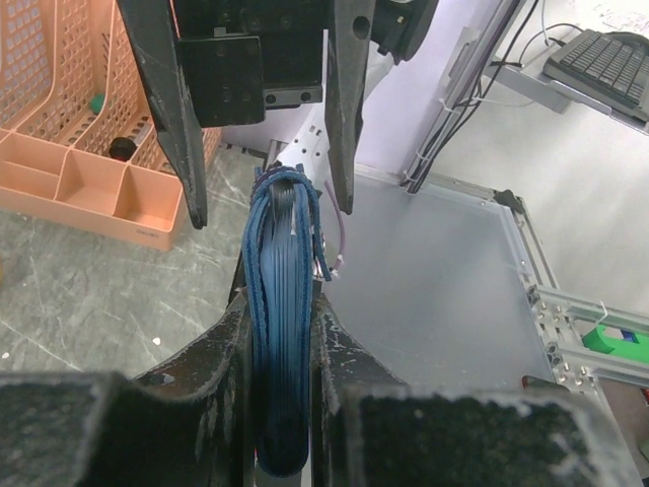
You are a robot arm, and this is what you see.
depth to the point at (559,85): 0.569 metres.
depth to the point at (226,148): 0.856 metres.
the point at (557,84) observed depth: 0.573 metres.
